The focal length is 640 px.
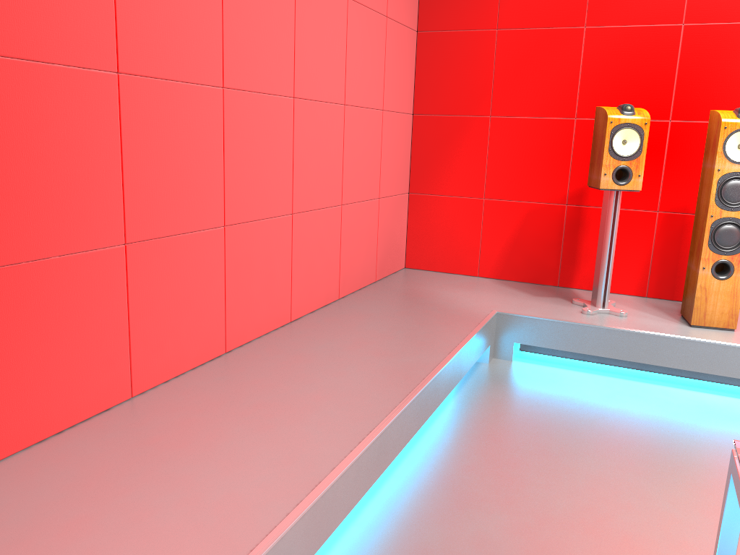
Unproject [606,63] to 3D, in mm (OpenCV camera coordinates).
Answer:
(1325, -1196, 3589)

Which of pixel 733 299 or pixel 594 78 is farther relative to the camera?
pixel 594 78

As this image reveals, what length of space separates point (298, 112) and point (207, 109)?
634 millimetres

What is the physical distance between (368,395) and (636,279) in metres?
2.25

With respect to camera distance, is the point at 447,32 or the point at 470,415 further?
the point at 447,32

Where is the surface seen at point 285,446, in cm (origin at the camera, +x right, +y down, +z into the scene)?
(-23, 47, 178)

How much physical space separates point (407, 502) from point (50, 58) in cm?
160

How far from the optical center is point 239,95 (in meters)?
2.39

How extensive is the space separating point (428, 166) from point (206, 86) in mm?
2124

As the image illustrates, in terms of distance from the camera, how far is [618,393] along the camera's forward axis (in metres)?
2.93

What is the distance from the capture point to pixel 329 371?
92.9 inches

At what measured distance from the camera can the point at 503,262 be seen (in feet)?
13.2

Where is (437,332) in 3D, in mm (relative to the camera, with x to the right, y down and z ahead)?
(306, 247, 2899)

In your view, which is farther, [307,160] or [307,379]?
[307,160]

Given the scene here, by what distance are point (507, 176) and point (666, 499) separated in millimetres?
2294

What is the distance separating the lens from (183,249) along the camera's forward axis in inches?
86.7

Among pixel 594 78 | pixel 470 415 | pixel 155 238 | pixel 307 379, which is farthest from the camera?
pixel 594 78

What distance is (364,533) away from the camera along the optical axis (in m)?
1.82

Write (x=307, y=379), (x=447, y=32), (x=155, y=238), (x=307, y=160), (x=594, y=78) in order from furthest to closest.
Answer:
(x=447, y=32) → (x=594, y=78) → (x=307, y=160) → (x=307, y=379) → (x=155, y=238)

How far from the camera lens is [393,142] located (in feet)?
12.6

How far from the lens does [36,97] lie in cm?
161

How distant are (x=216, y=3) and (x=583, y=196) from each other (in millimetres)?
2416

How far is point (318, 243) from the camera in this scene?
3110mm
